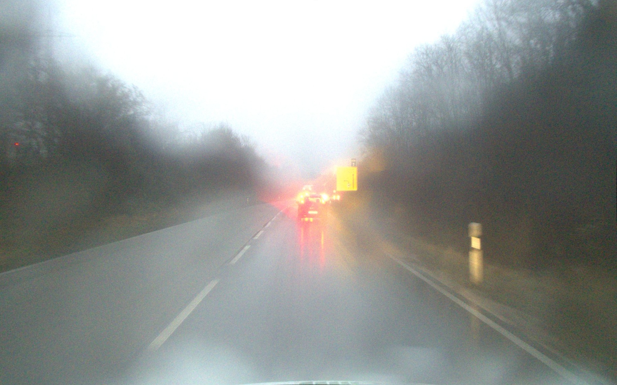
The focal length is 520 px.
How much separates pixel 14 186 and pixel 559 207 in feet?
62.5

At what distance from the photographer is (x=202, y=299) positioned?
24.5ft

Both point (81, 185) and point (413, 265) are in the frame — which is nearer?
point (413, 265)

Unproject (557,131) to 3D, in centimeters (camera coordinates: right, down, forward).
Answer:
(736, -167, 1567)

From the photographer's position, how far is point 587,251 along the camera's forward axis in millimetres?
13063

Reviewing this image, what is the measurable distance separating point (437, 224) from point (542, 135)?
425 inches

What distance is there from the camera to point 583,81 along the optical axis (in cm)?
1663

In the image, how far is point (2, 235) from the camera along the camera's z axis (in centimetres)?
1488

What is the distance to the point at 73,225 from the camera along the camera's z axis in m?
19.3

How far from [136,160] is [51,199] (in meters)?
14.4

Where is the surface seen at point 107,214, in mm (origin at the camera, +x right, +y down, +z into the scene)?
(-9620, 1095, 24173)

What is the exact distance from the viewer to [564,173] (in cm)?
1611

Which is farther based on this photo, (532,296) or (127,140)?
(127,140)

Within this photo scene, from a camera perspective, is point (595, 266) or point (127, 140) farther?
point (127, 140)

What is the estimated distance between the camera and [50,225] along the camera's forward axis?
18553 mm

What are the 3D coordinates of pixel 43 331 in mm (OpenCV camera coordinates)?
(-2961, 1488, 5684)

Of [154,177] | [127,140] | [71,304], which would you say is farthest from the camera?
[154,177]

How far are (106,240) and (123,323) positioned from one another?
9996 mm

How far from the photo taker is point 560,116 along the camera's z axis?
17.5 m

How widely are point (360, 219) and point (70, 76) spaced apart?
37.2m

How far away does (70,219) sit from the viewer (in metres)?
20.3

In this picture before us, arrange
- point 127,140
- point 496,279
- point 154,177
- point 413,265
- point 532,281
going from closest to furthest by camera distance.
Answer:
point 532,281 → point 496,279 → point 413,265 → point 127,140 → point 154,177

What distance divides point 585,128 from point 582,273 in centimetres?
497
